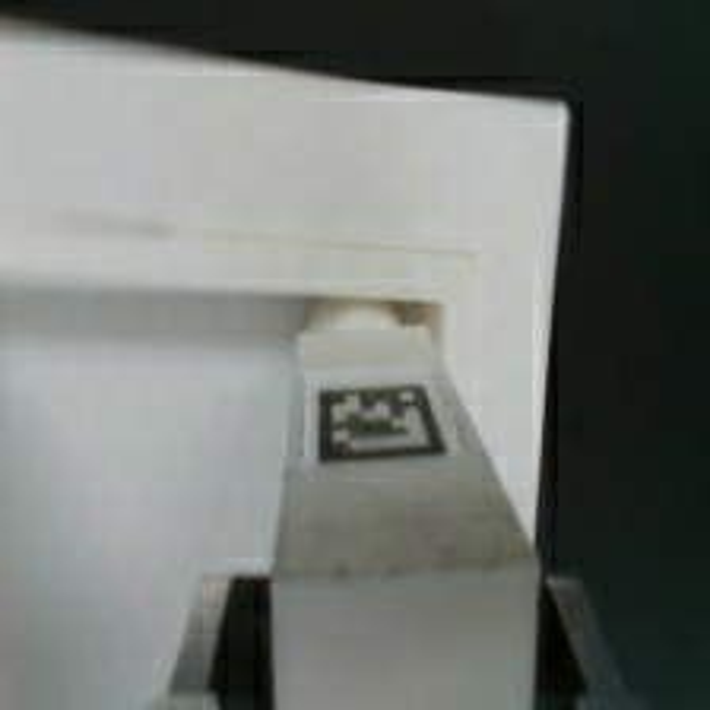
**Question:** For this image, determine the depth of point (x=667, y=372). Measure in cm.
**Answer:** 16.0cm.

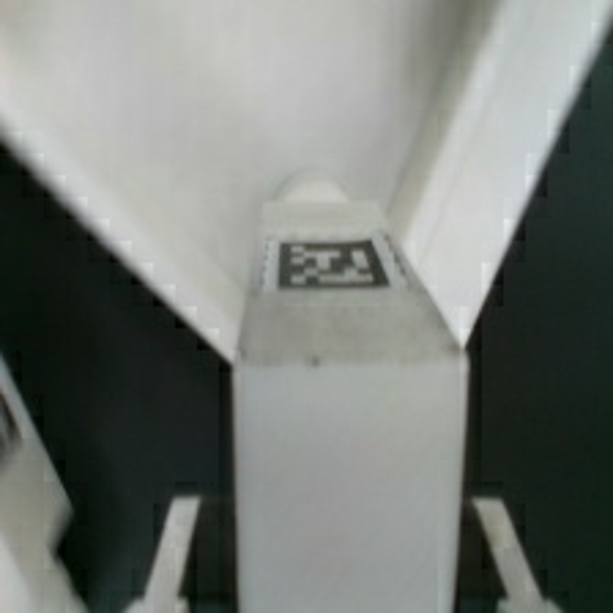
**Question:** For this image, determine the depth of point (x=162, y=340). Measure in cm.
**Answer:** 15.8cm.

